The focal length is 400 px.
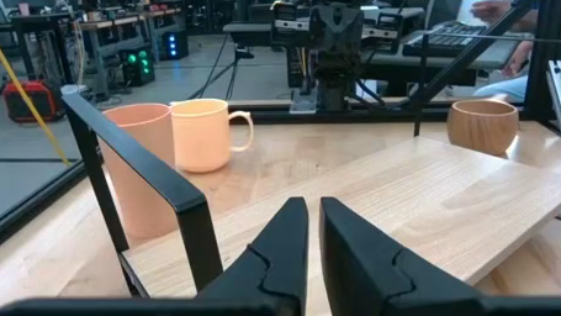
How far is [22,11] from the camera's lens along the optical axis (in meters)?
3.703

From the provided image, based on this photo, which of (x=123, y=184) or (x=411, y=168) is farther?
(x=411, y=168)

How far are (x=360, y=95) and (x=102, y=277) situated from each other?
62.6cm

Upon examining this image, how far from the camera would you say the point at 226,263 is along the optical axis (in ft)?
1.018

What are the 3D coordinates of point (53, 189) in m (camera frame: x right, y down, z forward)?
(-0.295, 0.041, 0.514)

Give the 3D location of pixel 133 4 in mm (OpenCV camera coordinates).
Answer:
(-1556, -1630, 4165)

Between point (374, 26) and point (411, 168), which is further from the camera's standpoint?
point (374, 26)

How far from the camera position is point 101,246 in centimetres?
41.4

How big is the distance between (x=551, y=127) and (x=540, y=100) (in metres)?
0.054

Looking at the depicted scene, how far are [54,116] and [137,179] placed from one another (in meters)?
4.133

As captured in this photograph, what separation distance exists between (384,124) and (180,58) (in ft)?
14.875

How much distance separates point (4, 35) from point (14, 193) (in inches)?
103.98

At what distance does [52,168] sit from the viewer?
109.44 inches

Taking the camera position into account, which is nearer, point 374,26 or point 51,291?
point 51,291

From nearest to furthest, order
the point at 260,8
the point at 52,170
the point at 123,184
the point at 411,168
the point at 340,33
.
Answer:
the point at 123,184 < the point at 411,168 < the point at 340,33 < the point at 260,8 < the point at 52,170

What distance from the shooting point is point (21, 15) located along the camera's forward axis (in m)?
3.710

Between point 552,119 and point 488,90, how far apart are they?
0.154m

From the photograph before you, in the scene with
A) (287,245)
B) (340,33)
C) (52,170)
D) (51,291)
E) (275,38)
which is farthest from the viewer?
(52,170)

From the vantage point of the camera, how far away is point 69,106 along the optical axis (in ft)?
0.829

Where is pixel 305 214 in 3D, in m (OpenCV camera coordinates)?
(0.006, 0.013, 0.093)

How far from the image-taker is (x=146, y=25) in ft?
14.284

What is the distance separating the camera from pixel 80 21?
12.663ft

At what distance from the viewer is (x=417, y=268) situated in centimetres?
6.7
